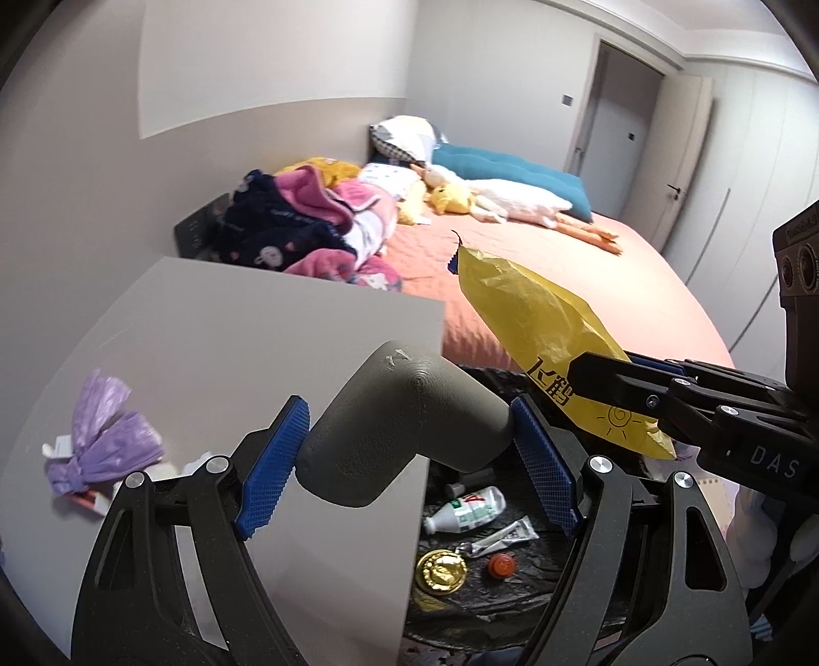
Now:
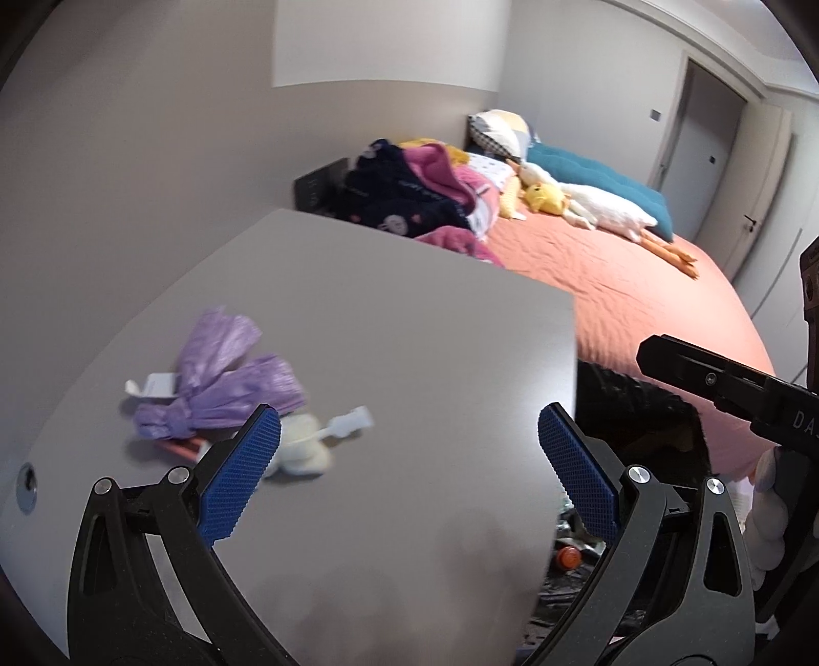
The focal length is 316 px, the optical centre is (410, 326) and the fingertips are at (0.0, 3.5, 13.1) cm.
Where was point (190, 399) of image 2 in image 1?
[80, 458]
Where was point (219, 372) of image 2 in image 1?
[98, 431]
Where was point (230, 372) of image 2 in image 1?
[106, 430]
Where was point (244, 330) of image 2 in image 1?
[115, 390]
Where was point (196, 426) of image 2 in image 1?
[87, 480]
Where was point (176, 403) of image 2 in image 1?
[71, 462]
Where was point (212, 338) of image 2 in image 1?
[92, 400]
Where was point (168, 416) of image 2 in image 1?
[68, 473]
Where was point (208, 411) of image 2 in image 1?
[93, 466]
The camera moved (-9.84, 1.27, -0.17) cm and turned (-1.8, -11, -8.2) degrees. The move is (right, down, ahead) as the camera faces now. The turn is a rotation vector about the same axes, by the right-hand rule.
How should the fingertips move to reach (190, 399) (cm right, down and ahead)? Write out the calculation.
Same point in image 1: (80, 458)
Lens distortion: too large to triangulate
Depth by eye ≈ 18.8 cm
Right of the camera ≈ -16.4 cm
Down from the camera ≈ 5.5 cm
From the fingertips = (right, down, depth) − fingertips = (-16.4, 5.5, 18.8) − (0.0, 3.5, 13.1) = (-16.4, 2.0, 5.7) cm
Would closing now pinch that exact spot? no
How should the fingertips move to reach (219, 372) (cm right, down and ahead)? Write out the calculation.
Same point in image 1: (98, 431)
Lens distortion: too large to triangulate
Depth by eye ≈ 21.2 cm
Right of the camera ≈ -14.9 cm
Down from the camera ≈ 3.6 cm
From the fingertips = (right, down, depth) − fingertips = (-14.9, 3.6, 21.2) − (0.0, 3.5, 13.1) = (-14.9, 0.1, 8.1) cm
Would closing now pinch that exact spot? no
